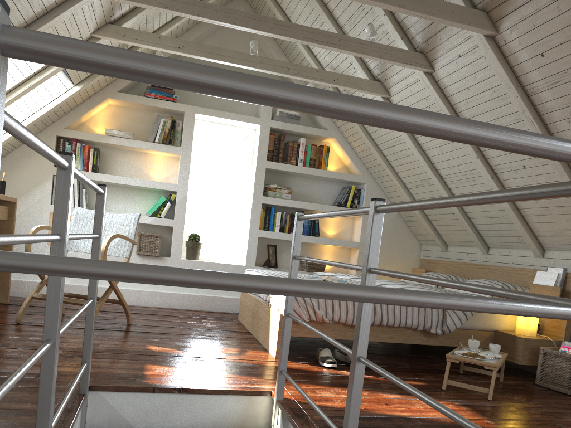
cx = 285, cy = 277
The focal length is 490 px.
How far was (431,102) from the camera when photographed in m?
3.34

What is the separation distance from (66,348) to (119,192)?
227 cm

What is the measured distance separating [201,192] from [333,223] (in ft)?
4.50

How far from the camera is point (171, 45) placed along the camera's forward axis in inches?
128

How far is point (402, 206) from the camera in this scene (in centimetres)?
120

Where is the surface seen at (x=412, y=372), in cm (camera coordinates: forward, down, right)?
(296, 57, 77)

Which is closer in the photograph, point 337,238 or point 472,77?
point 472,77

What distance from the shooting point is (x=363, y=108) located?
0.44 metres

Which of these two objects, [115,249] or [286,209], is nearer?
[115,249]

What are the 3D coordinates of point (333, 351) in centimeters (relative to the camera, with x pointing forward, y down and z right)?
(332, 50, 32)

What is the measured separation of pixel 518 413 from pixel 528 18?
1.88 m

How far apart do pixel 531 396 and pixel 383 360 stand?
88cm

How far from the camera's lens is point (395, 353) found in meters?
3.48

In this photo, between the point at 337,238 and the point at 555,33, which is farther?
the point at 337,238

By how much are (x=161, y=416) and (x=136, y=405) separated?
0.38 ft

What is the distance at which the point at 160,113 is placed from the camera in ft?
14.9

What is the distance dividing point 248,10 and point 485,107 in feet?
8.43

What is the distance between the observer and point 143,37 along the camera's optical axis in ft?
10.5

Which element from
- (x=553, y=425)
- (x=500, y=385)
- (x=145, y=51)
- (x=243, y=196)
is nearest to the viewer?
(x=553, y=425)

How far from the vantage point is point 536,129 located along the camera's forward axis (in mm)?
2706

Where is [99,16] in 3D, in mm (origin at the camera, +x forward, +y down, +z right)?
(2992, -1595, -1135)

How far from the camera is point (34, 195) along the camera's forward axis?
4149 millimetres

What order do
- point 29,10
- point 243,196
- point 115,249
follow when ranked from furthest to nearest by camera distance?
point 243,196 → point 115,249 → point 29,10
